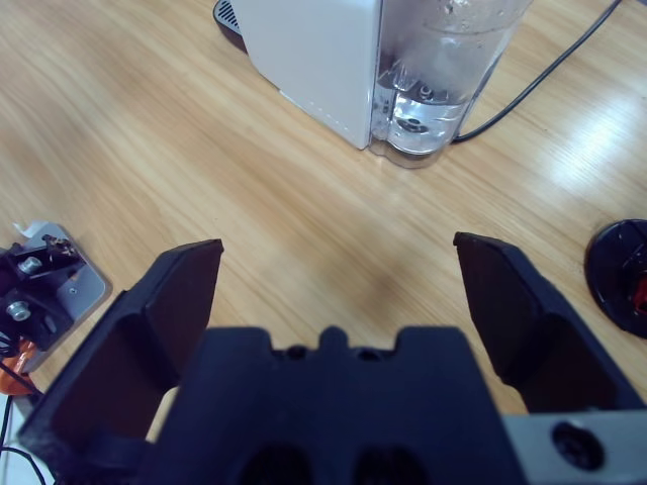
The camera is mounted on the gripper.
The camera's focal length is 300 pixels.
Which object, pixel 538,83 or pixel 4,357, has more distance to the camera? Answer in JSON.

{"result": "pixel 538,83"}

Can you tell how far pixel 216,34 is from the camera? Answer in centimeters. Answer in JSON.

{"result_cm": 37.8}

Tell me the distance from the camera to pixel 369,208. Answer in centimeters. Answer in JSON.

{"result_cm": 29.9}

Who's closer to the camera, pixel 562,37 or pixel 320,243? Answer in JSON.

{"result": "pixel 320,243"}

In this picture, how far from the camera is pixel 391,200? Answer in centimeters. Answer in JSON.

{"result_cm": 30.1}

how far between pixel 320,243 and pixel 538,83
Answer in centimeters. Answer in JSON.

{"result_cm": 29.9}

